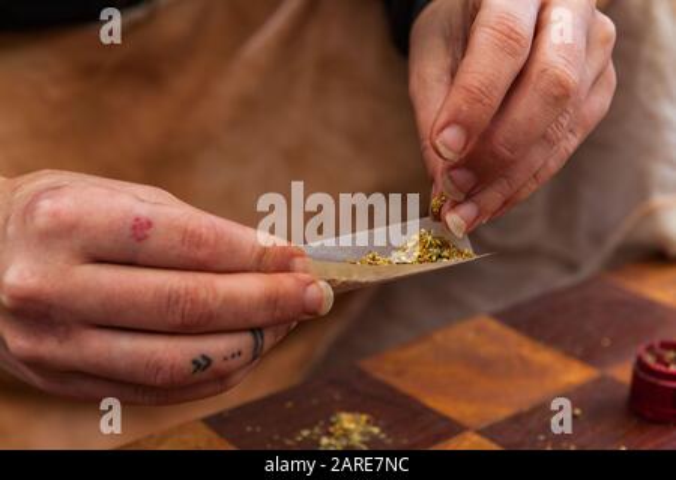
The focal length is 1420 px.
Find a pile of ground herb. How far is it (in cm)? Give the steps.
Pixel: (418, 252)
Opposite edges: (355, 261), (473, 254)
Size in the image = sqrt((473 - 355)^2 + (261 - 254)^2) = 118 px
True size ≈ 3.5 cm
Depth = focal length * true size / size in the image = 1420 * 3.5 / 118 = 42.1 cm
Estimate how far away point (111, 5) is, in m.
0.516
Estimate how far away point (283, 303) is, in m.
0.353
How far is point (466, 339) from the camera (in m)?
0.500
